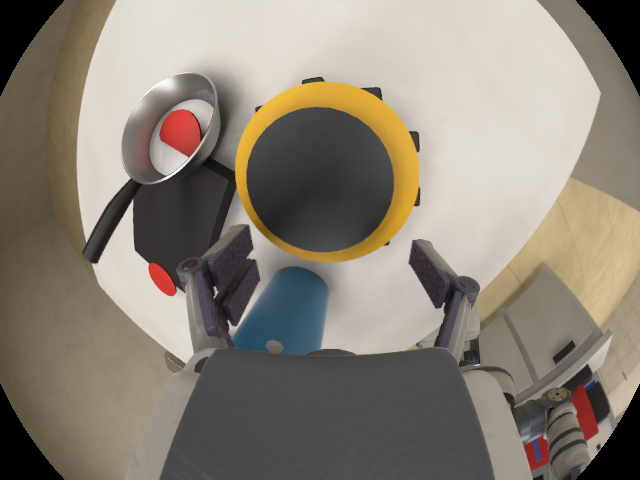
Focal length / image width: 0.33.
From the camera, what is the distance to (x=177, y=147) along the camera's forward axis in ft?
0.57

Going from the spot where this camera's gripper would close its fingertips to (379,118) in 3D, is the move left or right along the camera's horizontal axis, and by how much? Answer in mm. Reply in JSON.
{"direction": "right", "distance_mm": 24}

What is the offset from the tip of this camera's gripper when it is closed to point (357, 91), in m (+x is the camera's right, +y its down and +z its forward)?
(0.012, -0.092, -0.038)

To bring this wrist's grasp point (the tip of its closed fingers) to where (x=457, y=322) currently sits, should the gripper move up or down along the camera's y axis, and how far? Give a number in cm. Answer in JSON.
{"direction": "down", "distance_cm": 2.0}

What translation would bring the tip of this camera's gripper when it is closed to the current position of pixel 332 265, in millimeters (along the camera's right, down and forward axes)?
(6, 18, 109)

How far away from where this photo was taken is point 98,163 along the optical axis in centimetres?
23.8

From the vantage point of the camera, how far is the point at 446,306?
91mm

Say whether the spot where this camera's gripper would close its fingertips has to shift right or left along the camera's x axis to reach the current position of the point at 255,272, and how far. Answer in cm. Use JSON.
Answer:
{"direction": "left", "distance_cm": 5.3}

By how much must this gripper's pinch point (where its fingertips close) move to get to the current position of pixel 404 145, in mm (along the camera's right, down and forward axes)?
(39, -64, -29)

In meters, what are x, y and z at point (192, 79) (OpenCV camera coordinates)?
(-0.128, -0.161, 0.141)

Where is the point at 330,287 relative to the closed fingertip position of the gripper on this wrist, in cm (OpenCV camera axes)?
(0.5, 4.7, 12.5)

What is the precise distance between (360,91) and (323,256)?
4.22 inches

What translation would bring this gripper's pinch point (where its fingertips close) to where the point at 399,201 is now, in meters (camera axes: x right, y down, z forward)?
(0.039, -0.034, -0.014)

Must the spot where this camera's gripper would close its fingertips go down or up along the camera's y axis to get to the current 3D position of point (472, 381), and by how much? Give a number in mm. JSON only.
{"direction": "down", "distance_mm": 20}

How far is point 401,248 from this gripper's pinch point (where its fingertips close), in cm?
11.6

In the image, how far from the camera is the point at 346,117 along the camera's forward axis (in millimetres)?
88

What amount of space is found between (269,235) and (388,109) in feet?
0.36

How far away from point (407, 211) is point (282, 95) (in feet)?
0.33

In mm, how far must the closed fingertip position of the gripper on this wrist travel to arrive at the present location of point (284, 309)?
83

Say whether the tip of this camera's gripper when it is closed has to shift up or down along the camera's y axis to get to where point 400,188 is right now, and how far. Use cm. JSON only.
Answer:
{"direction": "up", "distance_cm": 4.1}
